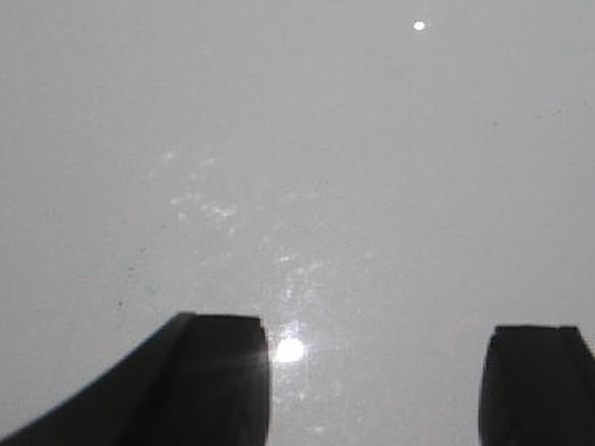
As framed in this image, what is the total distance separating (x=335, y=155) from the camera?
1.441 ft

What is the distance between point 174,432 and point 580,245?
33.1cm

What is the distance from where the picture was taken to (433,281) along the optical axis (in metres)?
0.38

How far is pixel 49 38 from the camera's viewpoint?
529 mm

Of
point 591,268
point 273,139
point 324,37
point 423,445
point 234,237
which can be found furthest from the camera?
point 324,37

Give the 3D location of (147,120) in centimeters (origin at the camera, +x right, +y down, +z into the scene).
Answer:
(-8.8, -6.1, 47.0)

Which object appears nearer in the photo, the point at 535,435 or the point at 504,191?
the point at 535,435

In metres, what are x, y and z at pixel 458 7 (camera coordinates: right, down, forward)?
(0.110, -0.148, 0.519)

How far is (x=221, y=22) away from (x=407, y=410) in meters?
0.30

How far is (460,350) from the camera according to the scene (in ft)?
1.16

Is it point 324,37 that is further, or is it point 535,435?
point 324,37

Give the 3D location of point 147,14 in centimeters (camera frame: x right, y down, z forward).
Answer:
(-10.1, -14.2, 53.9)

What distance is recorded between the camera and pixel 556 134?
43.4 centimetres

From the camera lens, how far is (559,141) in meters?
0.43

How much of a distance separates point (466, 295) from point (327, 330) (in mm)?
69

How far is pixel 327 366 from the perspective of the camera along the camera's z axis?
1.164 ft

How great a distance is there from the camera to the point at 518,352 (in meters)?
0.11

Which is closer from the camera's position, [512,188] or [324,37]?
[512,188]

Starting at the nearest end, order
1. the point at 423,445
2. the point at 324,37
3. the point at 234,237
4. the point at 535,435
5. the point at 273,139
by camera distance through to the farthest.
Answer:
the point at 535,435 → the point at 423,445 → the point at 234,237 → the point at 273,139 → the point at 324,37

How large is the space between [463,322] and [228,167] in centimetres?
16.1

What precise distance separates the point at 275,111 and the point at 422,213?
0.385ft

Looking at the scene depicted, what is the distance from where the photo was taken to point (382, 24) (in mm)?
513

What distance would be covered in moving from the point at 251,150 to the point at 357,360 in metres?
0.15
